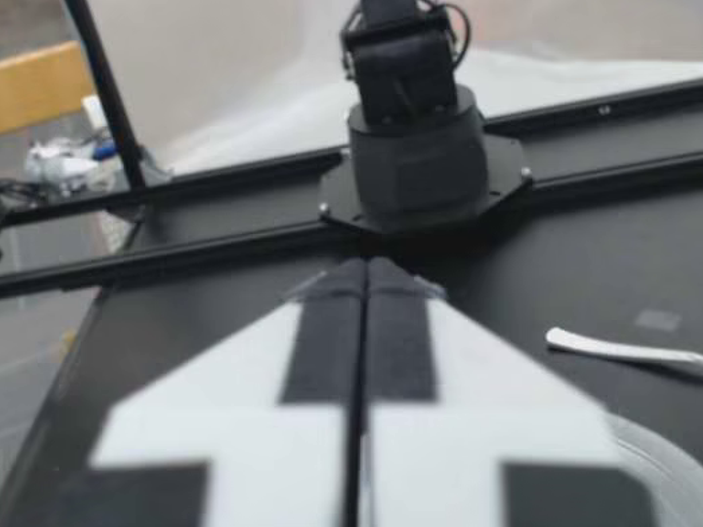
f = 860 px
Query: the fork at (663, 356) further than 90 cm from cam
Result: No
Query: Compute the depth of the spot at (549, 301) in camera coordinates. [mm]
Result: About 664 mm
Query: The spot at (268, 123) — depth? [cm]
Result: About 106.1 cm
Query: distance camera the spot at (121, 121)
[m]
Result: About 0.934 m
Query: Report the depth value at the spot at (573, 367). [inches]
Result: About 23.1 in
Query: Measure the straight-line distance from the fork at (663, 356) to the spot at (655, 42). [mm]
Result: About 627 mm
